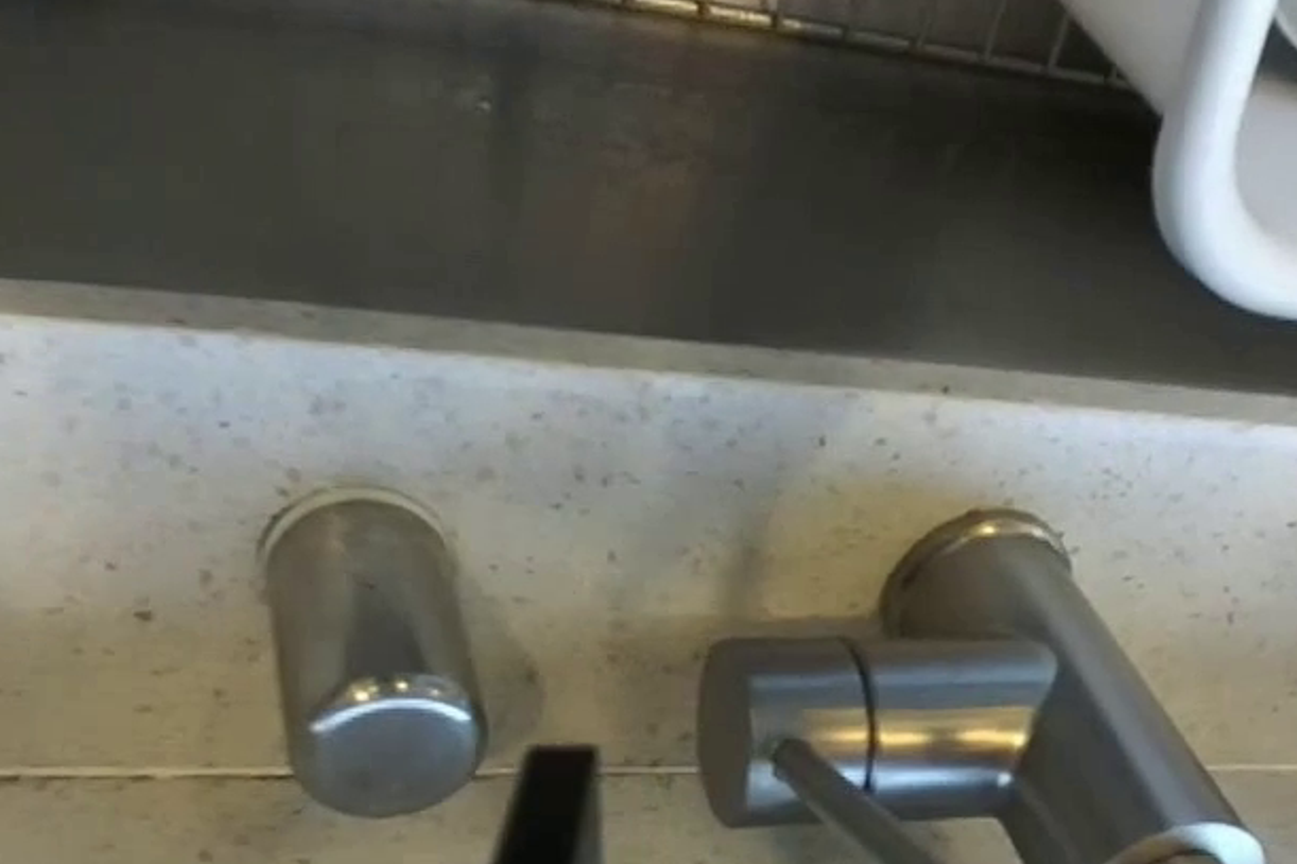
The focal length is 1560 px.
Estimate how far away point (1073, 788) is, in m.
0.352
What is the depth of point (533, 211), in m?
0.414
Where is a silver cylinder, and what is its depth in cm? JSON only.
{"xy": [374, 659], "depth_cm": 32.5}
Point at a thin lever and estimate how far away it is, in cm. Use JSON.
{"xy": [837, 801], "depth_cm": 31.4}
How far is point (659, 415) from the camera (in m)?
0.368
